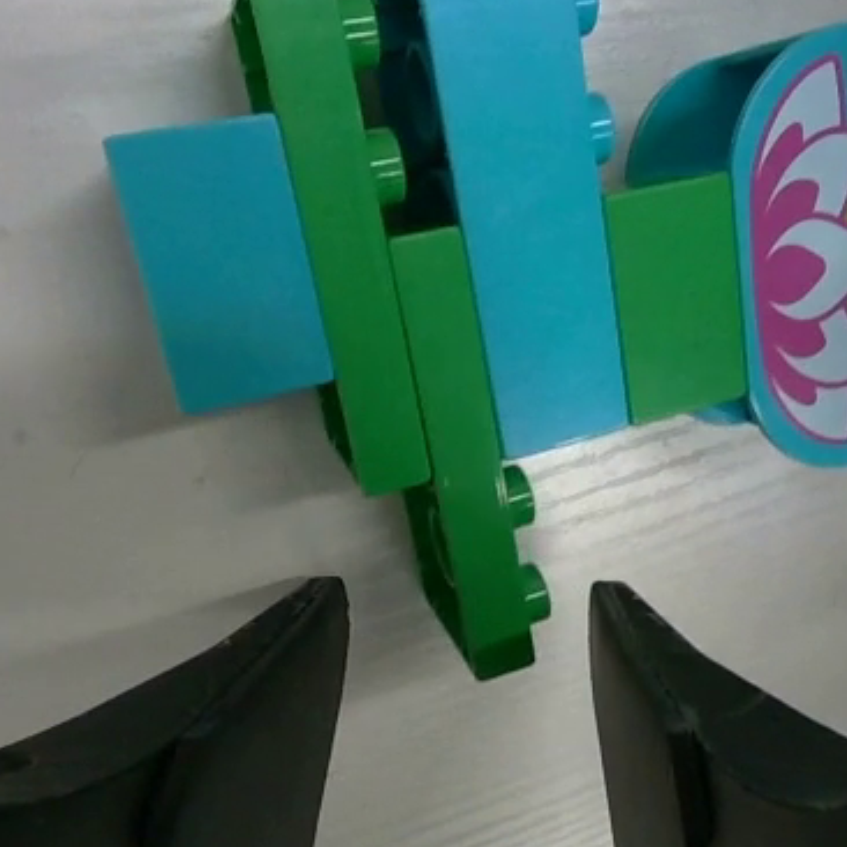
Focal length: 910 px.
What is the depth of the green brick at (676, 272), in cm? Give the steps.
True size ≈ 3.1 cm
Endpoints: (666, 183), (693, 410)
Size in pixels = √((693 − 666)² + (410 − 183)²) = 229 px
Distance from the camera = focal length × true size / size in pixels = 910 × 3.1 / 229 = 12.3 cm
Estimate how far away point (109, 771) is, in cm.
7.0
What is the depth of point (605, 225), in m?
0.118
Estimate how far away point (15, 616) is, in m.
0.139
